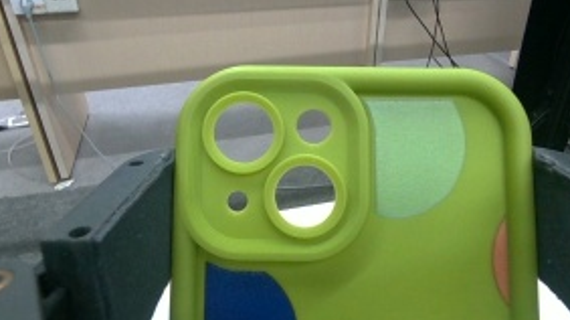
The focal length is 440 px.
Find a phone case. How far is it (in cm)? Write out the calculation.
Location: (368, 288)
Edges: (176, 225), (532, 225)
Span in pixels = 532 − 176 = 356 px
Real span ≈ 7.3 cm
Depth = focal length × real span / span in pixels = 440 × 7.3 / 356 = 9.0 cm
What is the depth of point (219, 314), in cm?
8.9
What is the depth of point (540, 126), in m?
1.424
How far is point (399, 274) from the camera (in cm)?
9.0
